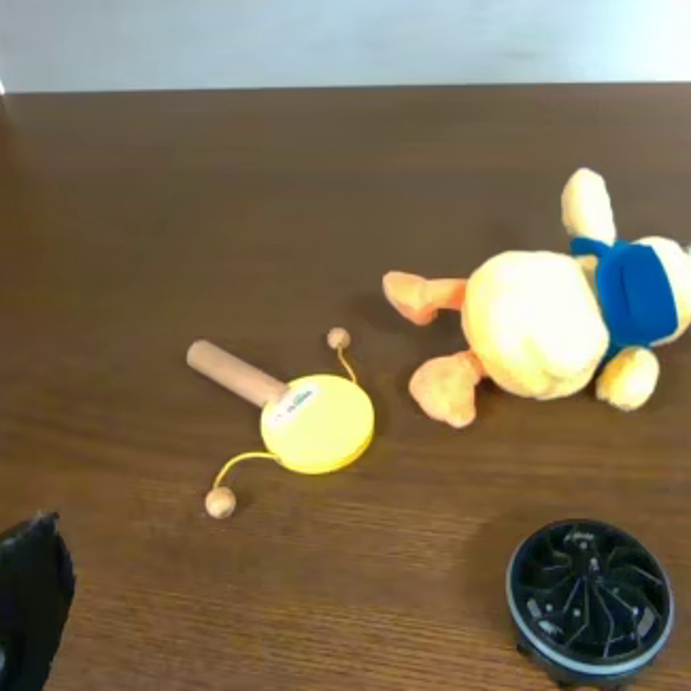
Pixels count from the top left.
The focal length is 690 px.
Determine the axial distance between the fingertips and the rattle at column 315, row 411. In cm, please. 18.5 cm
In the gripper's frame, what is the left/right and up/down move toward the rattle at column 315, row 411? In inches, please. 1.5 in to the left / 4.1 in down
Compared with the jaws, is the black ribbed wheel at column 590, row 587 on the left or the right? right
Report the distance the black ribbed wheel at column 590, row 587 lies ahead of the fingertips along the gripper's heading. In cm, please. 8.6 cm
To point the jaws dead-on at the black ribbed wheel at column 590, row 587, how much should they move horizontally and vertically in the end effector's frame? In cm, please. 6.0 cm to the right / 10.3 cm down
